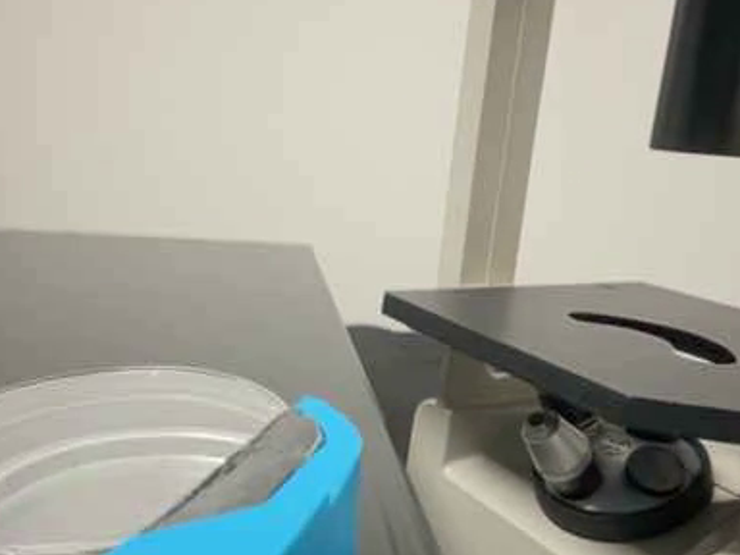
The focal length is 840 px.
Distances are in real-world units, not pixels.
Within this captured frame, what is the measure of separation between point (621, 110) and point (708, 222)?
141 millimetres

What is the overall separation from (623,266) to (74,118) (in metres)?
0.566

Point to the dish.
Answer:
[85, 471]

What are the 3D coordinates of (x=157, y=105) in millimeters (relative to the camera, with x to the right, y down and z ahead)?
(-210, -169, 838)

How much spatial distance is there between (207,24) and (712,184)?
0.512m

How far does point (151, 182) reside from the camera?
850 millimetres

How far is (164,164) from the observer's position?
84.8cm

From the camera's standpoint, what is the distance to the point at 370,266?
2.861 feet

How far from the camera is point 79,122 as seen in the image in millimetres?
838

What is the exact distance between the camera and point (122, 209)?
853mm

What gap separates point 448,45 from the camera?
2.747ft

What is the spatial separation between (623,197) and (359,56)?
0.294m

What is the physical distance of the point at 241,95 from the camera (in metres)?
0.839

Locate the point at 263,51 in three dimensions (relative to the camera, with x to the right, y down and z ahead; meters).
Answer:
(-0.104, -0.218, 0.833)

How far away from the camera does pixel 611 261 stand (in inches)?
33.78
